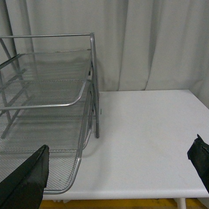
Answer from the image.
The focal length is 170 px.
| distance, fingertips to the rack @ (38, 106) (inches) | 10.5 |
